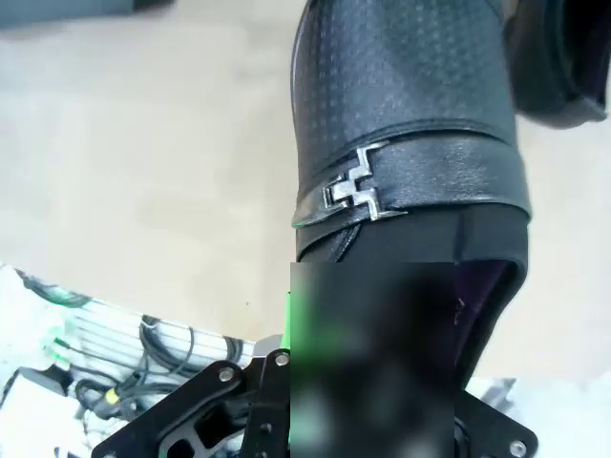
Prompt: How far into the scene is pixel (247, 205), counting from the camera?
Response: 290 mm

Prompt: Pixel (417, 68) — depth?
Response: 97 mm

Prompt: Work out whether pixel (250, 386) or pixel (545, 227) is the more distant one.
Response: pixel (545, 227)

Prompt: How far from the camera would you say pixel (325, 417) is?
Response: 76 mm

